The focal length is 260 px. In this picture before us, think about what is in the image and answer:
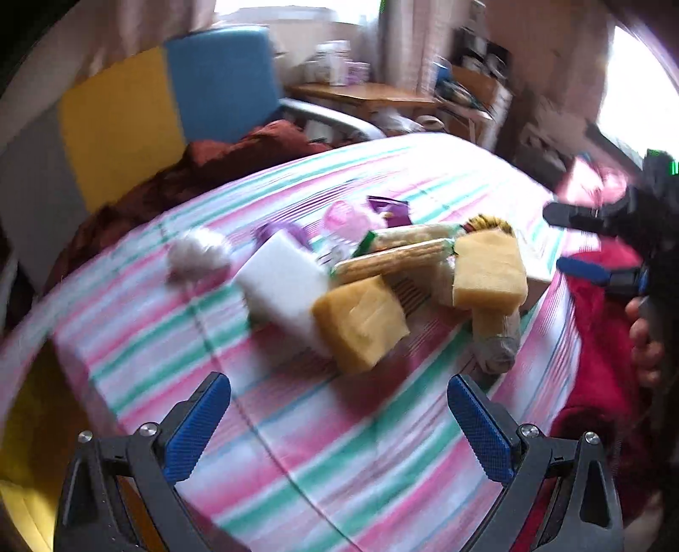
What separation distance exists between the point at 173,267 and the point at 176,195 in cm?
41.6

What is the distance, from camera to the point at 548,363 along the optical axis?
19.7cm

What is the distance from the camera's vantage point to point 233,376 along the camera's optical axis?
19.1 centimetres

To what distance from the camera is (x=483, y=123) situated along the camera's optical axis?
4.501 ft

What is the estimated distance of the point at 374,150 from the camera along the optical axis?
0.444m

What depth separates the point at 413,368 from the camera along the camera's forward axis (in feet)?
0.657

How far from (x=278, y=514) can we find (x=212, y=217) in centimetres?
33.8

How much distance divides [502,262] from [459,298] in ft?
0.153

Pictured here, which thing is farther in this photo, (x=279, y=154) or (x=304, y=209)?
(x=279, y=154)

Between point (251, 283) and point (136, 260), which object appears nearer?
point (251, 283)

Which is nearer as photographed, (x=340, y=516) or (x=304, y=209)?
(x=340, y=516)

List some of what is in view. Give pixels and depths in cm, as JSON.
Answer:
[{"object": "striped sheet", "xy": [297, 459], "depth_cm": 15.6}, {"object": "white block", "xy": [282, 280], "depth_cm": 18.2}]

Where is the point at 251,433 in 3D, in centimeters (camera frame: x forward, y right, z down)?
(16.5, -6.3, 9.9)

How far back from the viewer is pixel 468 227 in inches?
8.90

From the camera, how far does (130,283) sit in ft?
0.793

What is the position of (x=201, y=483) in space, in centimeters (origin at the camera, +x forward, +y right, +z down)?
(13.6, -10.0, 13.6)

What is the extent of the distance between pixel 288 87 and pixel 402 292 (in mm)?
1241

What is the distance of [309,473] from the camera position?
0.150 metres
